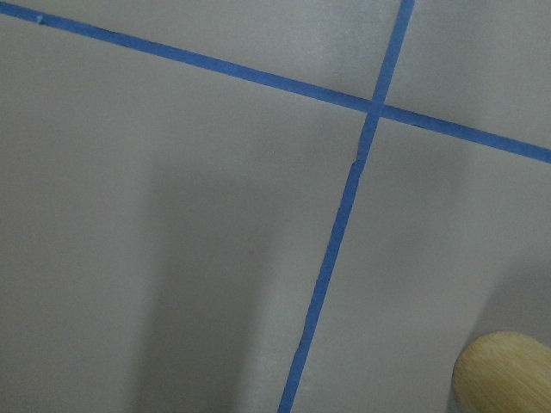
### What's the range from the camera to the spot at pixel x=33, y=66 in millimetres? Leave out the unit.
334

### How far away does the spot at pixel x=462, y=341 sit from the point where this was shot in millimetres? Leave out the unit.
318

### Please report the distance between the lens and the spot at pixel x=161, y=162. Use millimetres. Leave out the unit.
329

### the depth at the spot at pixel x=182, y=158 in millimetres? Leave out the unit.
328

### What's the depth of the spot at pixel x=28, y=265 in this frame in millimetres? Leave out the unit.
338

### How far is the spot at pixel x=76, y=303 from me, looking through this camera in millimetres? Leave out the unit.
337

